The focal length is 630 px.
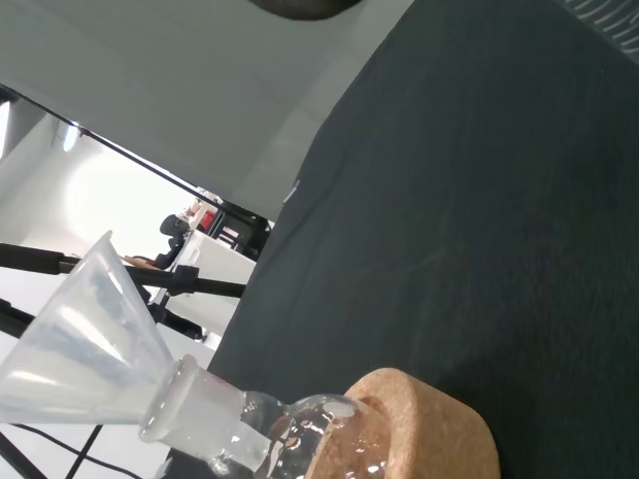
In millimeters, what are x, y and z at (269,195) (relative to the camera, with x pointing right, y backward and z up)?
(-160, -2009, 142)

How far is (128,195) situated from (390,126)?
5.419 meters

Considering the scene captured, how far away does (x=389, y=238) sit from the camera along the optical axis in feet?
1.238

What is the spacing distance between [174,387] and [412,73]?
457 mm

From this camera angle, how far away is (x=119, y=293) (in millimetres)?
168

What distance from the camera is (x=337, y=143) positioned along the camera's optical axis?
29.19 inches

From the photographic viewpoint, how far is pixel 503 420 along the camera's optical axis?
18.8 cm

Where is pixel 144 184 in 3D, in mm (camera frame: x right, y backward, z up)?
(-1568, -5673, 492)

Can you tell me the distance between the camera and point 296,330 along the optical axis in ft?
1.521

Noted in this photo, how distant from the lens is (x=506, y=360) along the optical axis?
203 mm

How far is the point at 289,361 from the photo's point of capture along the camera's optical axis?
1.429ft

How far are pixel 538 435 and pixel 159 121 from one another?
183.5cm

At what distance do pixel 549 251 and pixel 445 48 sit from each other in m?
0.333

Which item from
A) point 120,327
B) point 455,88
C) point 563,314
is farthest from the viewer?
point 455,88

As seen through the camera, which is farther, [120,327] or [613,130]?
[613,130]

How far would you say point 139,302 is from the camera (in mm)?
177

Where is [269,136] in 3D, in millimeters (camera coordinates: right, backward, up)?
(-146, -1840, 302)

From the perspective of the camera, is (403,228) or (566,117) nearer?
(566,117)

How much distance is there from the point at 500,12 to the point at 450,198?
6.75 inches

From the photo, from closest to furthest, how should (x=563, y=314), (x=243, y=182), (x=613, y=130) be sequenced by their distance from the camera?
(x=563, y=314) < (x=613, y=130) < (x=243, y=182)

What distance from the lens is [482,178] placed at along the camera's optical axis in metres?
0.298

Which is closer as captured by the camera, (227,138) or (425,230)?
(425,230)

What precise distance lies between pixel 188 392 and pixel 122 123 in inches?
73.65
